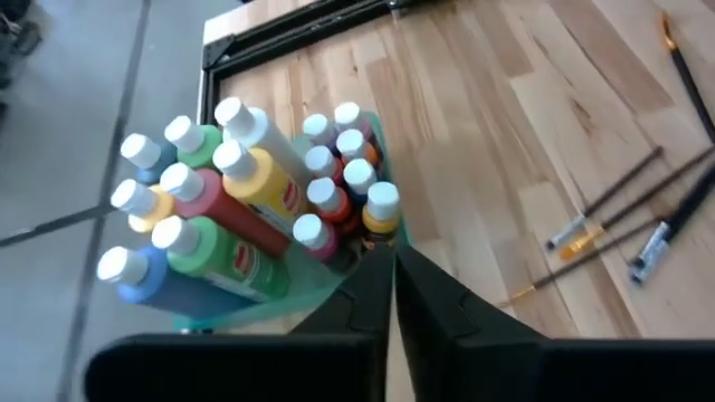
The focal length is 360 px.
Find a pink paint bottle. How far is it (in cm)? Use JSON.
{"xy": [314, 232], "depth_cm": 31.1}
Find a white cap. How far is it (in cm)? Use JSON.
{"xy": [140, 150], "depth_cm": 32.9}
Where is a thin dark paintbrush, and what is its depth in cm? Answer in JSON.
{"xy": [554, 241], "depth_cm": 34.2}
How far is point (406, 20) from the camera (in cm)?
53.6
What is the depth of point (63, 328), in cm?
156.0
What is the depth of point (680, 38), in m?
0.394
